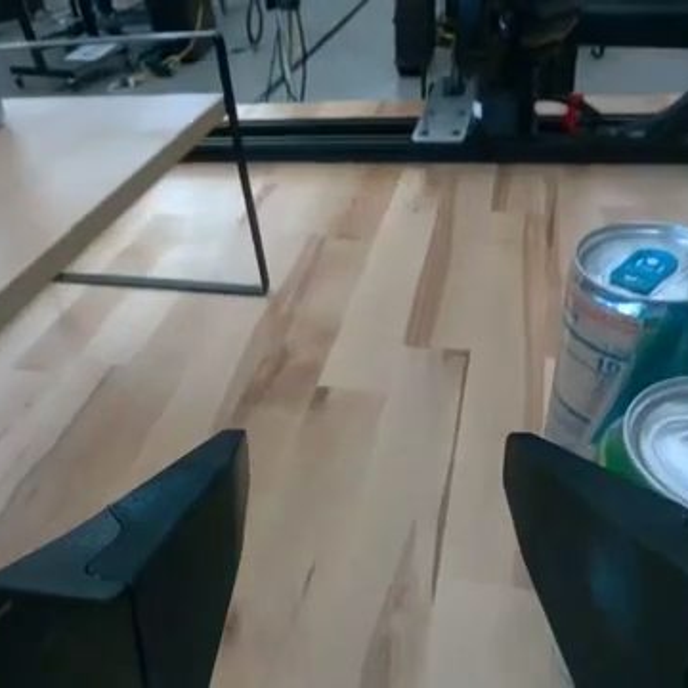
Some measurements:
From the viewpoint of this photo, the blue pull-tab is 0.209 m away.
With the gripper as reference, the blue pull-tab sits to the right.
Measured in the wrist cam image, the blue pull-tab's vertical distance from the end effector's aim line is 0.011 m up.
